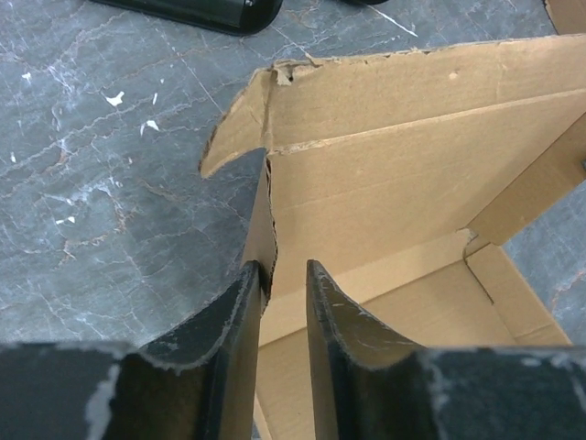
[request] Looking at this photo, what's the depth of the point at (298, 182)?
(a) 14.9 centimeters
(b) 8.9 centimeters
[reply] (a)
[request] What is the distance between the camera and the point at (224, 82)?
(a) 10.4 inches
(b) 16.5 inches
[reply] (a)
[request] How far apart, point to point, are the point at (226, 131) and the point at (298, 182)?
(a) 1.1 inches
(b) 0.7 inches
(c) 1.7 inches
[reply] (c)
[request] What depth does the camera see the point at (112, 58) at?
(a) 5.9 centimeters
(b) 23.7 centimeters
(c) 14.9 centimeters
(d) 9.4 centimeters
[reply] (b)
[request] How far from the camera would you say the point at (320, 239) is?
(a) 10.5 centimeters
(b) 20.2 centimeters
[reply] (b)
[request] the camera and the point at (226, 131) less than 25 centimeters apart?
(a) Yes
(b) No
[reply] (a)
